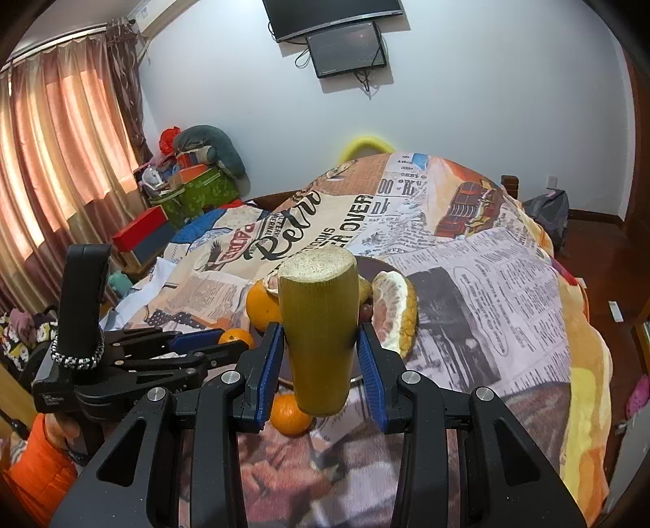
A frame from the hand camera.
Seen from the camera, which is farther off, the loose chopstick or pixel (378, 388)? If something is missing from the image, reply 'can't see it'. can't see it
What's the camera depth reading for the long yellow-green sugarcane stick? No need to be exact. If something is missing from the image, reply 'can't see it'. 11 centimeters
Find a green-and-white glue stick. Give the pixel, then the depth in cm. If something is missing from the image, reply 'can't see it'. can't see it
